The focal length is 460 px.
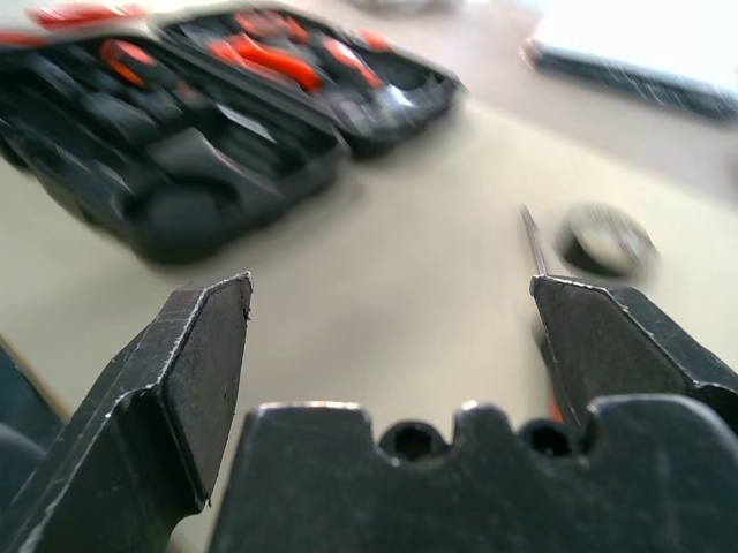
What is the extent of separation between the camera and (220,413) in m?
0.077

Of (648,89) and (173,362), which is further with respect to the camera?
(648,89)

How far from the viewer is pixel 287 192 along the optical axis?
254 mm

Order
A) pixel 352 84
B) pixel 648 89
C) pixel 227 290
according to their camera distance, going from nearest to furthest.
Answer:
pixel 227 290 → pixel 352 84 → pixel 648 89

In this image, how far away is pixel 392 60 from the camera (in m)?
0.382

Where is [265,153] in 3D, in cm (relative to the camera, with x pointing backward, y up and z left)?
(-28.0, 7.2, 5.8)

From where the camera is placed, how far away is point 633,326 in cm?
7.0

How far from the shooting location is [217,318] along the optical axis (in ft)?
0.265

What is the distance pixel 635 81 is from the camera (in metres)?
0.453

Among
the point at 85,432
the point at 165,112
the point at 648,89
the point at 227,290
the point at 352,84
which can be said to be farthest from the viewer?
the point at 648,89

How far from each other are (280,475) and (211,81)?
0.332 m

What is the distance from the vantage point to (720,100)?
425mm

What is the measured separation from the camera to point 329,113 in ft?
0.972

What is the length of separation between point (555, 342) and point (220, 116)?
27.0 centimetres

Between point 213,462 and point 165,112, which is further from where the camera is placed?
point 165,112

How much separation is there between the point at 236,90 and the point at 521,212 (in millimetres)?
208

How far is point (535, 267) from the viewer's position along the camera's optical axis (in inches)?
9.95

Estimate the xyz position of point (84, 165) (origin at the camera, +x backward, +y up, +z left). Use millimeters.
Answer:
(-239, 56, 145)

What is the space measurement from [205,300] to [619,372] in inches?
2.72

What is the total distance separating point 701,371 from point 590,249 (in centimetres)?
21.2

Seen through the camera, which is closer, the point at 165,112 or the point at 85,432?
the point at 85,432

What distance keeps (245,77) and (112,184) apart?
0.444ft

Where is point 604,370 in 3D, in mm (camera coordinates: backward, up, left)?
(-76, -17, -41)
